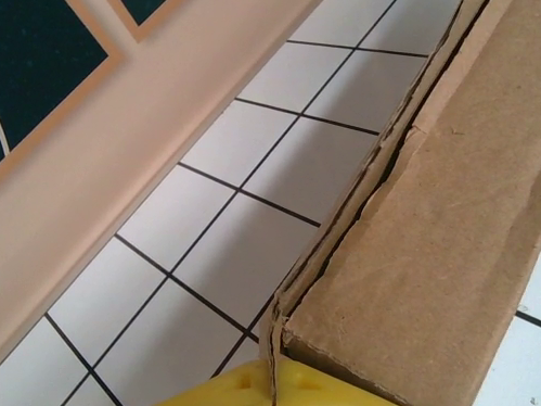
The ledge at x=82, y=182 has a depth from the camera of 43.2cm.
Between the ledge at x=82, y=182 and pixel x=365, y=404, the distance is 42.0cm.
distance from pixel x=362, y=33 to pixel x=516, y=351 is roughly 35.5cm
The camera sees pixel x=87, y=136 at a depth of 42.4cm.
The direct distance between pixel x=67, y=371 and pixel x=87, y=136 works out to 22.1cm.
Of the pair pixel x=362, y=33 and pixel x=516, y=351, the one farther out is pixel x=362, y=33.
Comparing pixel x=365, y=404 and pixel x=239, y=74, the more distant object is pixel x=239, y=74.
Checking pixel x=136, y=59 against pixel x=67, y=371, the one with less depth is pixel x=67, y=371.
